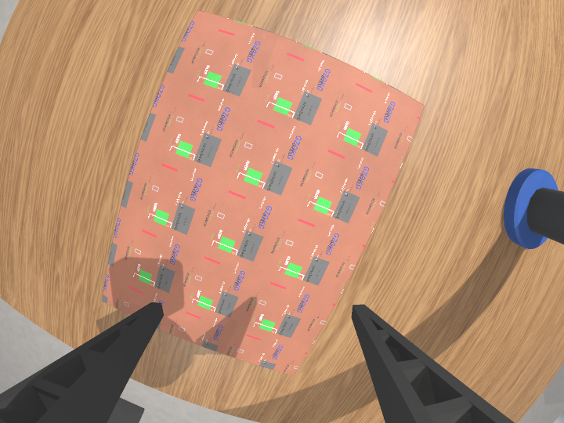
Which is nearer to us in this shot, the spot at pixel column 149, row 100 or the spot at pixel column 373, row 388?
The spot at pixel column 149, row 100.

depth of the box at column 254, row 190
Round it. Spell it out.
Twenty centimetres.

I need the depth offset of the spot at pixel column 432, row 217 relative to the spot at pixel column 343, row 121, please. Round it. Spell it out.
Six centimetres.

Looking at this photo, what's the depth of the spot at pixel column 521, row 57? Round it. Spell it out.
Twenty-two centimetres.

